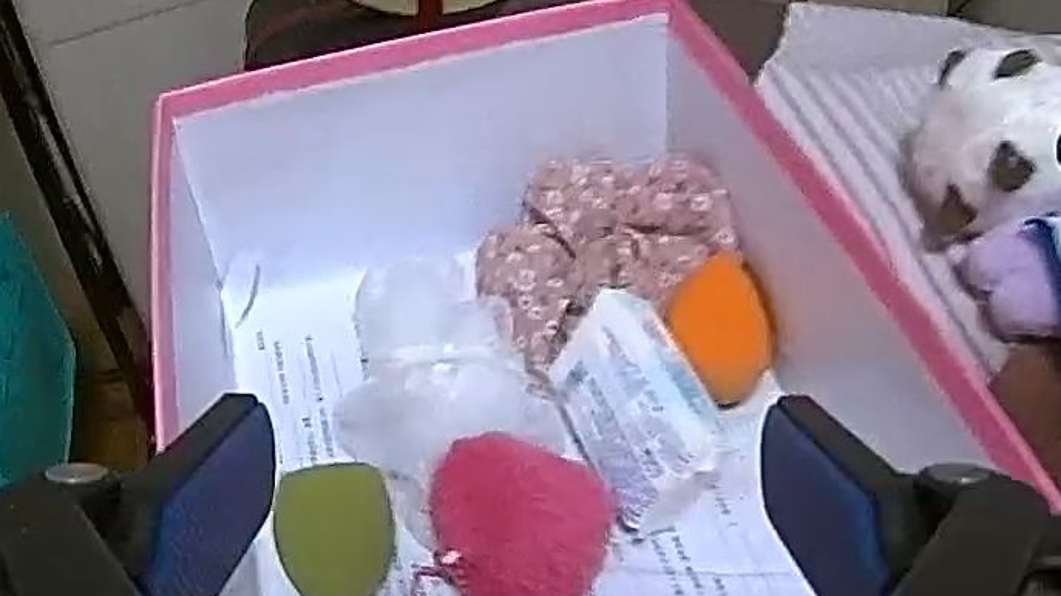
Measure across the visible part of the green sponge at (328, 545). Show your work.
Real size ≈ 3.6 cm
Edges: (278, 551), (394, 538)
Size in pixels = √((394 − 278)² + (551 − 538)²) = 117 px
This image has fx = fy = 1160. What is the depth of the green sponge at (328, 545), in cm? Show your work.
Depth = focal length × real size / size in pixels = 1160 × 3.6 / 117 = 35.7 cm
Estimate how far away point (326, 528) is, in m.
0.340
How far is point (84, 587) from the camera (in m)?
0.080
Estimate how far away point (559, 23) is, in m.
0.437
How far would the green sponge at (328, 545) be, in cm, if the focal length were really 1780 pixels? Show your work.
Depth = focal length × real size / size in pixels = 1780 × 3.6 / 117 = 54.8 cm
